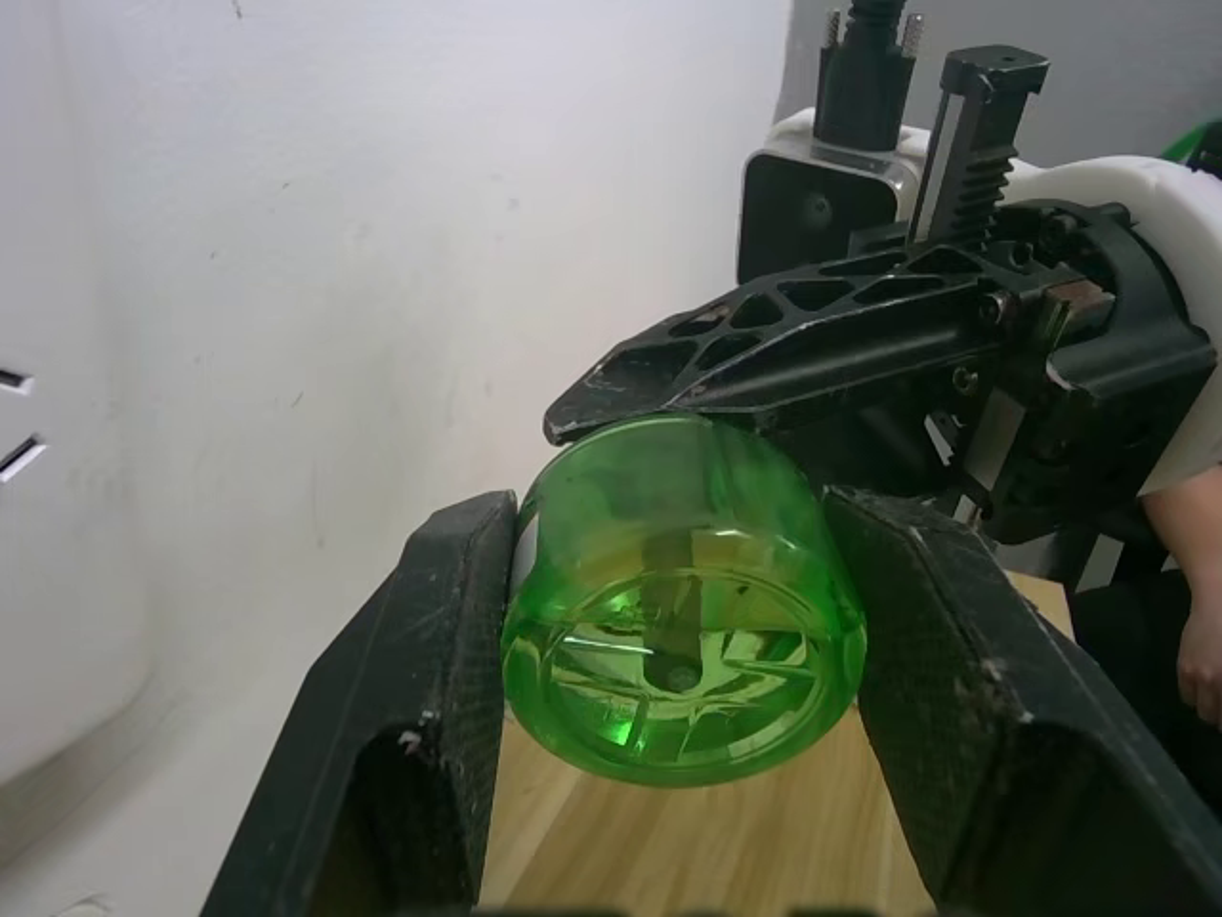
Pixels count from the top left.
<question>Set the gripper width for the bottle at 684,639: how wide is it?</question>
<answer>3.9 cm</answer>
